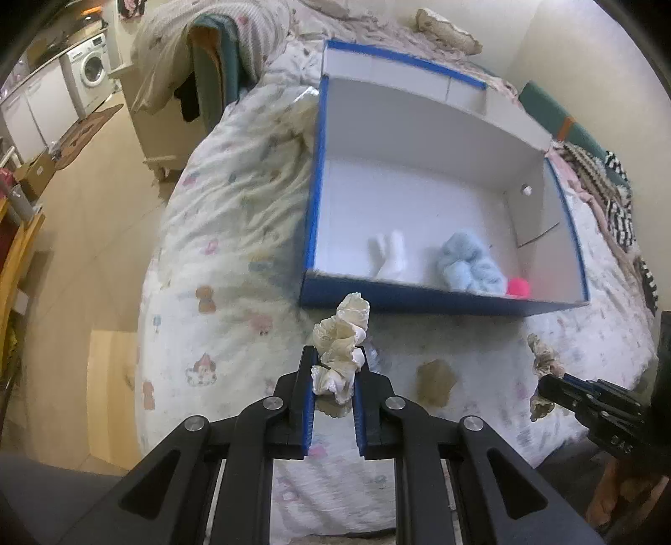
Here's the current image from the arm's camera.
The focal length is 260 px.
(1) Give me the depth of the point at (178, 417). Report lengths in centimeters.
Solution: About 17.7 centimeters from the camera.
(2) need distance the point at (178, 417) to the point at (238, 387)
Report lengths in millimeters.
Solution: Estimated: 65 millimeters.
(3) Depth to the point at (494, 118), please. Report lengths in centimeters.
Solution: Estimated at 36.1 centimeters.
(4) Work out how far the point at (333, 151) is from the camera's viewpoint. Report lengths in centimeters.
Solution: The point at (333, 151) sits about 32.4 centimeters away.
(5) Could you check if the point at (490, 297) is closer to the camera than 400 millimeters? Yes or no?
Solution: Yes
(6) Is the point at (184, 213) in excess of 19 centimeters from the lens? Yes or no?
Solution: Yes
